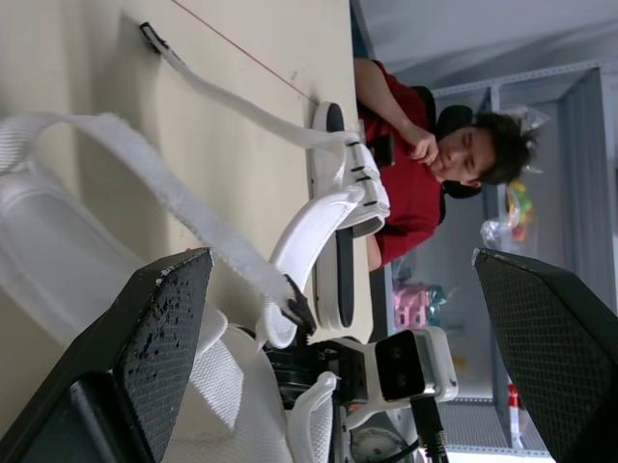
> Depth of the point at column 68, row 29 from the viewer?
A) 5.8 inches
B) 3.1 inches
A)
> How far into the scene is the point at column 260, row 184, counting from the camera?
A) 6.6 inches
B) 11.8 inches
B)
> Estimate the distance from the camera to the point at column 404, row 117.
A) 60.6 inches
B) 40.7 inches
B)
> Tell me the distance from the camera to the point at column 289, row 73.
A) 68.8 inches
B) 31.9 inches
C) 14.8 inches
C)
> How far away does the point at column 528, row 137 sit from the point where this was shot?
A) 6.0 inches
B) 41.2 inches
C) 11.4 inches
D) 21.7 inches
B)
> Camera-to-point at column 331, row 344 range?
A) 16.3 inches
B) 38.5 inches
C) 10.6 inches
D) 25.1 inches
C)
> If I'm looking through this camera, how far away is the point at column 151, row 356?
A) 2.6 inches
B) 4.3 inches
C) 1.5 inches
D) 7.2 inches
A)
